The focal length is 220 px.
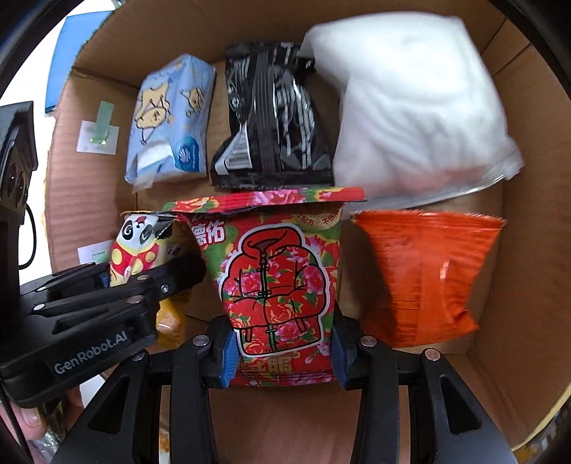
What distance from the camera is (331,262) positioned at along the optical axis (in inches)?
3.47

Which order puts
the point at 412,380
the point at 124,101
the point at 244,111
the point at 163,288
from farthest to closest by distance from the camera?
the point at 124,101, the point at 244,111, the point at 163,288, the point at 412,380

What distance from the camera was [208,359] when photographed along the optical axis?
2.81 inches

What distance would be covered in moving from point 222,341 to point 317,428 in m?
0.188

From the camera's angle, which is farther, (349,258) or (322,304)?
(349,258)

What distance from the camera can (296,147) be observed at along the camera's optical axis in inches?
4.47

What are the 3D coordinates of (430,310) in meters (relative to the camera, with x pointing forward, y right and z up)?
(0.084, 0.070, -0.033)

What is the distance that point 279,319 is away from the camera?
0.299ft

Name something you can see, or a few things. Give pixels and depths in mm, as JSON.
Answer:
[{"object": "red floral snack bag", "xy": [278, 278], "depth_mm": 88}, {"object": "orange bag", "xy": [425, 275], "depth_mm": 85}, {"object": "panda bag", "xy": [134, 250], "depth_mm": 109}, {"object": "white soft pack", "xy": [410, 114], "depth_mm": 68}]

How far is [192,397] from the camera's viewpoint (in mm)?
49

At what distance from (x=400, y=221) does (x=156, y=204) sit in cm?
21.1

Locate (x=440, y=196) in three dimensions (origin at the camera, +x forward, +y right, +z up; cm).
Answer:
(9.3, 8.4, 2.4)

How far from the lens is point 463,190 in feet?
0.284

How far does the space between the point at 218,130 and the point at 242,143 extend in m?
0.050

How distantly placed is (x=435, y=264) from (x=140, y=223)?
158 millimetres

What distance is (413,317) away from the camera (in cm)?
8.8

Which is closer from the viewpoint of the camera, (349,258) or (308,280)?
(308,280)

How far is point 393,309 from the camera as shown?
94 mm
